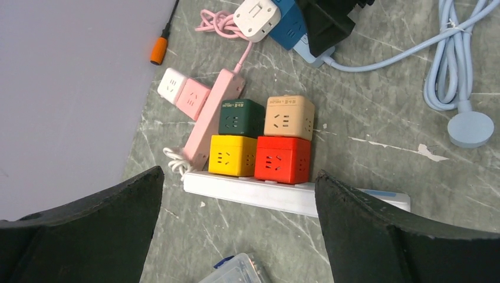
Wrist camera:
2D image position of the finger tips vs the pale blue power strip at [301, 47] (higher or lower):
Lower.
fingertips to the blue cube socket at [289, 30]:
294 mm.
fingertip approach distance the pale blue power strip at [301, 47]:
282 mm.
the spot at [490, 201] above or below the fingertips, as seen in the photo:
Below.
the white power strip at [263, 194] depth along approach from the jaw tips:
71 mm.
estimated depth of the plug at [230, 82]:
423 mm.
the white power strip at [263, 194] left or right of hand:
Right.
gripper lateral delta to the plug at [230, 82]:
28 mm left.
